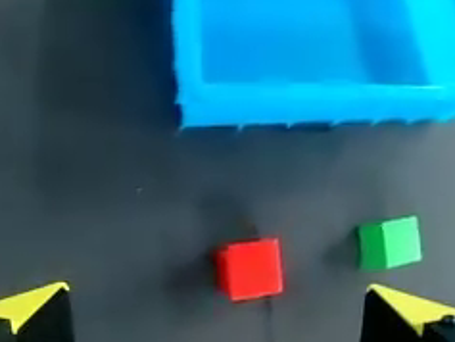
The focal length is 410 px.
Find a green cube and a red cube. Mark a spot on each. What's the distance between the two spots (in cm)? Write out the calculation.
Green cube: at (388, 243), depth ≈ 22.9 cm
Red cube: at (250, 268), depth ≈ 21.2 cm
Gap across the image ≈ 8.8 cm
Depth gap = 22.9 - 21.2 = 1.7 cm
Total distance = √(gap across the image² + depth gap²) = √(8.8² + 1.7²) = 9.0 cm
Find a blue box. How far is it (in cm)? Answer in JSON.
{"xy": [317, 27], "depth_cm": 29.2}
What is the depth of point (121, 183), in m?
0.240
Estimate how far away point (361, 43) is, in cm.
29.8
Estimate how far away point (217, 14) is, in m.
0.276
